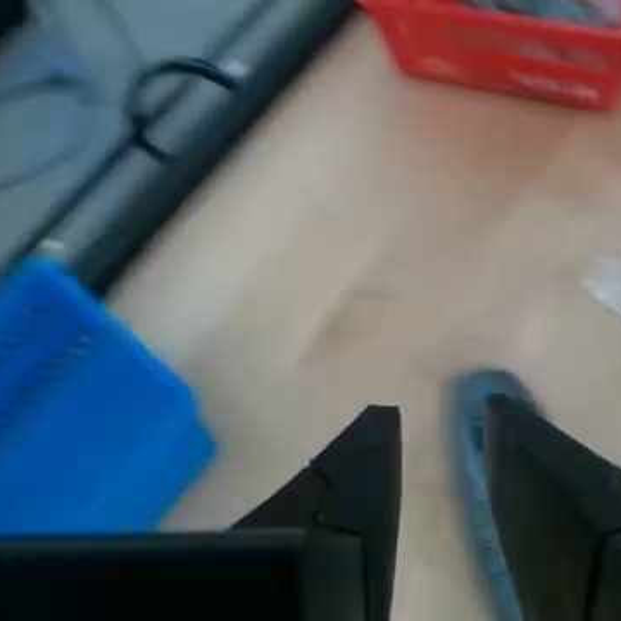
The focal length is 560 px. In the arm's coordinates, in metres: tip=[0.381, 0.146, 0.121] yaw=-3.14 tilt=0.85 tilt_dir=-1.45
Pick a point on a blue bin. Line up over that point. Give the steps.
Blue bin: at (33, 437)
Spot straight below the gripper: (454, 514)
Offset right in the picture ≈ -0.194 m
Offset up in the picture ≈ 0.038 m
Picture right, in the arm's axes = (cos(yaw), sin(yaw)) = (cos(-3.14), sin(-3.14)) = (-1.000, -0.002)
Picture up, in the arm's axes = (-sin(yaw), cos(yaw)) = (0.002, -1.000)
Move = offset right × picture right + offset up × picture up = -0.194 × (-1.000, -0.002) + 0.038 × (0.002, -1.000) = (0.194, -0.038) m
Goal = tip + move = (0.381, 0.146) + (0.194, -0.038) = (0.575, 0.108) m
Length of the move = √(0.194² + (-0.038)²) = 0.198 m
Lined up before moving (within 0.02 m)? 0.198 ≥ 0.02, so no
